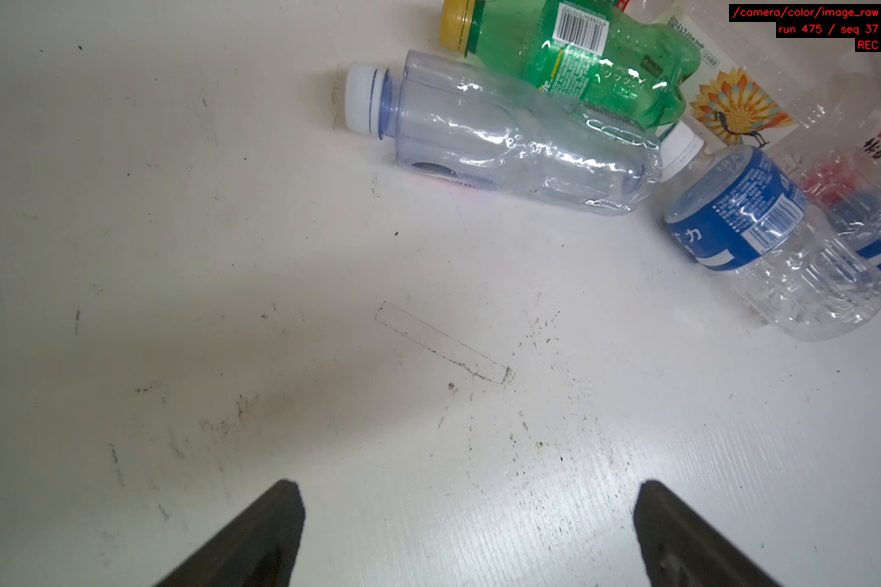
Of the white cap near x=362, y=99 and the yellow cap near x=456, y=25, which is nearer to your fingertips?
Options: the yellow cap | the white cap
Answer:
the white cap
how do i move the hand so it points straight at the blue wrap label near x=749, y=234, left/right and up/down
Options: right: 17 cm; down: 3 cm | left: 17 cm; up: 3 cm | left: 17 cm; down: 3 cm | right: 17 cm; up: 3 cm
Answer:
right: 17 cm; up: 3 cm
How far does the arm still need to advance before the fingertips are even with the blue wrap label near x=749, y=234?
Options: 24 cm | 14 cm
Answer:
14 cm
